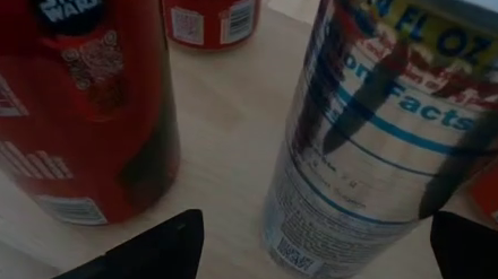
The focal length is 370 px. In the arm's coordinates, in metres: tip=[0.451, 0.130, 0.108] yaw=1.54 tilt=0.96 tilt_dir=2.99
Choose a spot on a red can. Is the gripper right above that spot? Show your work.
Red can: pixel (60, 84)
Spot straight below the gripper: (322, 229)
Gap right in the picture ≈ -0.069 m
Gap up in the picture ≈ 0.016 m
Picture right, in the arm's axes = (cos(yaw), sin(yaw)) = (cos(1.54), sin(1.54)) = (0.031, 1.000)
Picture up, in the arm's axes = (-sin(yaw), cos(yaw)) = (-1.000, 0.031)
Move = gap right · picture right + gap up · picture up = -0.069 · (0.031, 1.000) + 0.016 · (-1.000, 0.031) = (-0.018, -0.069) m
New position = tip + move = (0.451, 0.130) + (-0.018, -0.069) = (0.433, 0.061) m
Length of the move = √((-0.018)² + (-0.069)²) = 0.071 m
Lined up (within 0.02 m)? 0.071 ≥ 0.02, so no
